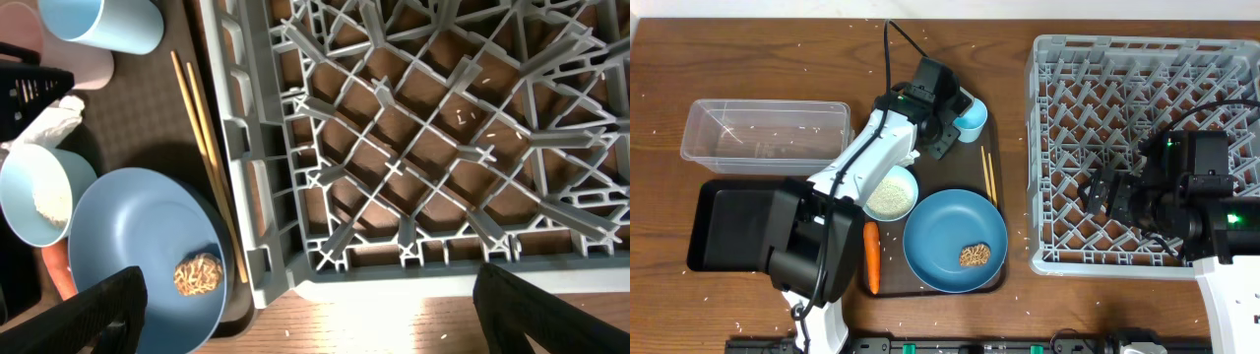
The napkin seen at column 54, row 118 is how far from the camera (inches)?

14.8

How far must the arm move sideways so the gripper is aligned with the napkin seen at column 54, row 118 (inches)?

left 12.1

